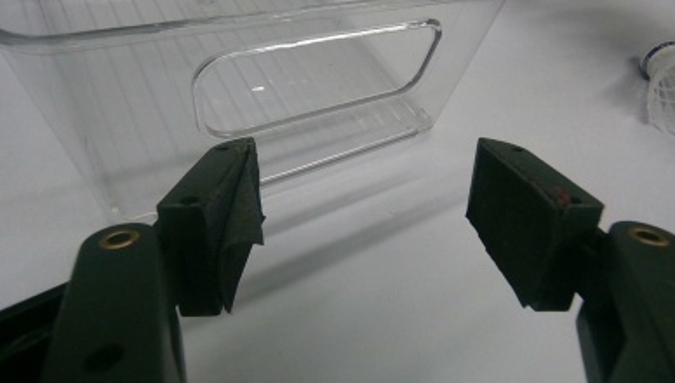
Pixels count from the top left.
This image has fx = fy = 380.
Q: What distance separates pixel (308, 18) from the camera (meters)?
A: 0.10 meters
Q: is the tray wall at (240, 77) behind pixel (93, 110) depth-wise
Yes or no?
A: Yes
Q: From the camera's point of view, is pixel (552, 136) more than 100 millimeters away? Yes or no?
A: Yes
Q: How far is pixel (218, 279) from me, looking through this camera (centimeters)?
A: 8 centimeters
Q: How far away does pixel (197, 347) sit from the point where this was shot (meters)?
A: 0.12 meters
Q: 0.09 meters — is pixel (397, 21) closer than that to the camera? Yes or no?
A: No
